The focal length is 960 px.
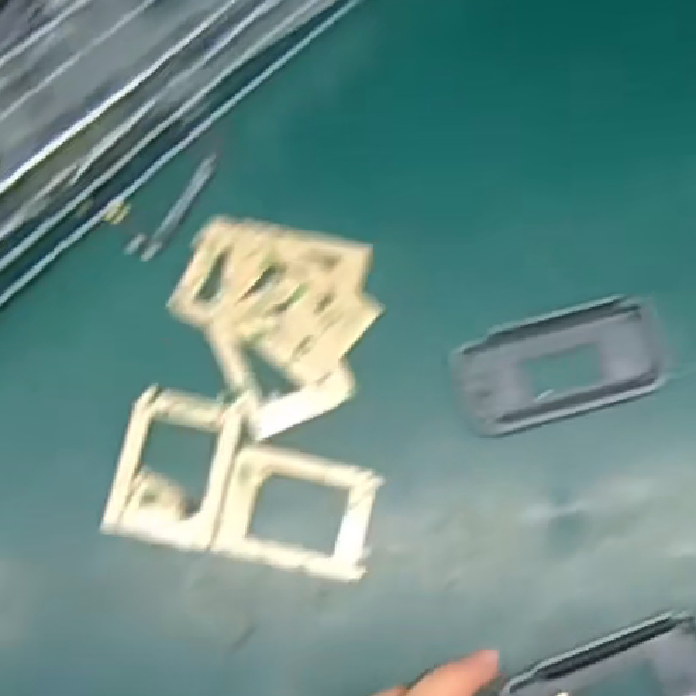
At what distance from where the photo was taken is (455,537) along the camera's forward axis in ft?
1.123

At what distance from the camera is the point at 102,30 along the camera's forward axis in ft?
1.114

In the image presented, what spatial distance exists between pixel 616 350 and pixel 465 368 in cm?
5.7

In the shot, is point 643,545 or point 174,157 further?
point 174,157

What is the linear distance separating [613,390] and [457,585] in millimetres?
92

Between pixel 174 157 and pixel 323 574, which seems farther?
pixel 174 157

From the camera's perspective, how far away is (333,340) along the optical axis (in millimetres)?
366

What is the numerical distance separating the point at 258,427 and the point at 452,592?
0.308 feet

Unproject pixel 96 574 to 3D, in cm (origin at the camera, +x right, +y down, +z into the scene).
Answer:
(-9.0, 8.2, 35.0)

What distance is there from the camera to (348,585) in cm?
34.1

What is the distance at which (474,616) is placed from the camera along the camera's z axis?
333 mm

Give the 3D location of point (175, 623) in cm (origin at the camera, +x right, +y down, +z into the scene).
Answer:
(-6.1, 9.8, 34.1)

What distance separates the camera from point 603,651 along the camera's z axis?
32.5cm

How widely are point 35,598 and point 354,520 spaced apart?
11.6cm

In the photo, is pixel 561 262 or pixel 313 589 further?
pixel 561 262

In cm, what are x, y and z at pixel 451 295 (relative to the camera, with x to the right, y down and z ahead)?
(4.0, -2.0, 37.1)

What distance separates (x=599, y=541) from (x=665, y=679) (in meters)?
0.053

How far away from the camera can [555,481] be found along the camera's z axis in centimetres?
34.4

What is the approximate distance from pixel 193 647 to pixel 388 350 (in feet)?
0.421

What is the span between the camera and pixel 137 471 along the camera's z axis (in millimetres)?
357

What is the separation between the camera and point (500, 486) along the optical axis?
345mm
